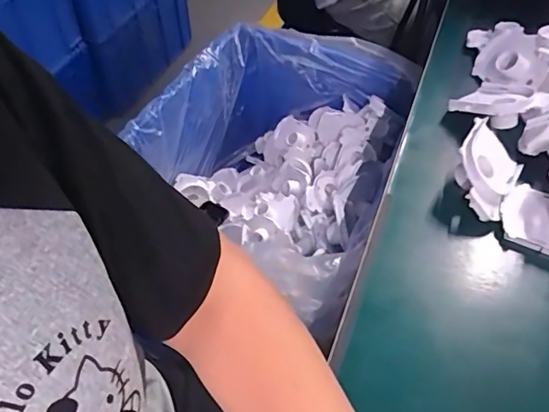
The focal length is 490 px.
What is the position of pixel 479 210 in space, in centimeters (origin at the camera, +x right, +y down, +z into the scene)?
(18.6, 0.4, 44.7)

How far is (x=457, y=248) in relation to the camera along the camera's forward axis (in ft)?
1.483

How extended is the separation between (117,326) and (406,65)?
2.283 ft

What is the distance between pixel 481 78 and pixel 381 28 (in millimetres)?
561

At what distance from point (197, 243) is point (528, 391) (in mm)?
276

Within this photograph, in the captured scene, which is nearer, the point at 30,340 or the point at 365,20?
the point at 30,340

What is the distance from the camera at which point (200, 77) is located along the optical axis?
83.5cm

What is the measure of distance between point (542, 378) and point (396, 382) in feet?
0.367

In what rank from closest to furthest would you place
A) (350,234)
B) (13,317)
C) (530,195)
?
1. (13,317)
2. (530,195)
3. (350,234)

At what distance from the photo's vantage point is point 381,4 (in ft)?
3.493

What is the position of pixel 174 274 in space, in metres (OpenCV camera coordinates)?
(-0.062, 0.042, 0.302)

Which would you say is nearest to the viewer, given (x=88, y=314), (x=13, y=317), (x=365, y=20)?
(x=13, y=317)

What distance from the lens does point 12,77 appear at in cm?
22.9

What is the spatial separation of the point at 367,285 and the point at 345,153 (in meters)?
0.412

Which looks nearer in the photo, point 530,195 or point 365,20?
point 530,195

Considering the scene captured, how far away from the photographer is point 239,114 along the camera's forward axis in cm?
99.2

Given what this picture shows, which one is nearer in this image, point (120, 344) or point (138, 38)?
point (120, 344)

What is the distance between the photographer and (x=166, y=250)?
30.0 centimetres

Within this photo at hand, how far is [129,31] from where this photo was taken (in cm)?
148.3

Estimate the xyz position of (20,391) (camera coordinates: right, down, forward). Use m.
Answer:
(-0.115, 0.085, 0.224)

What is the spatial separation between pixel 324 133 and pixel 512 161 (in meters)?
0.437

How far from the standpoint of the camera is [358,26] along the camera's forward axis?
1131 mm

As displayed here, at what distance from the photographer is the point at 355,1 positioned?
1.096 meters
